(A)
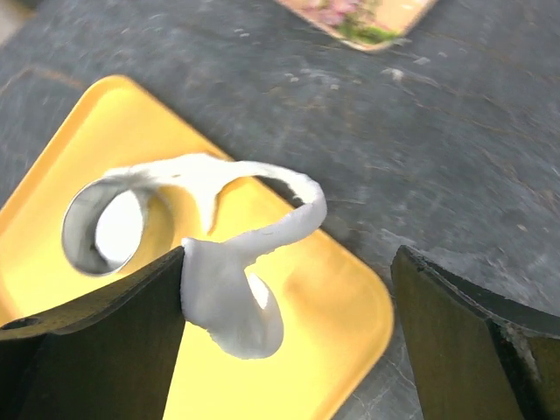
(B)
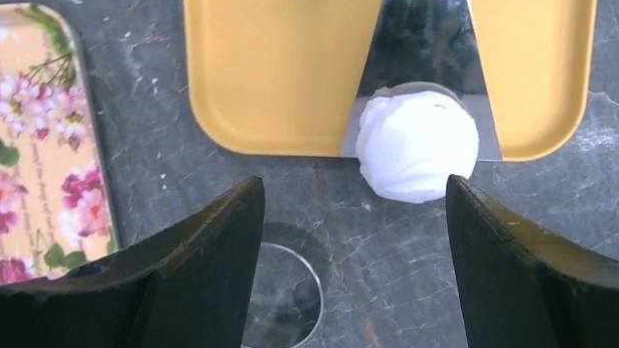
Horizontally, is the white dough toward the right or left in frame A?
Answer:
left
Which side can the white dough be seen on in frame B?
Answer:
right
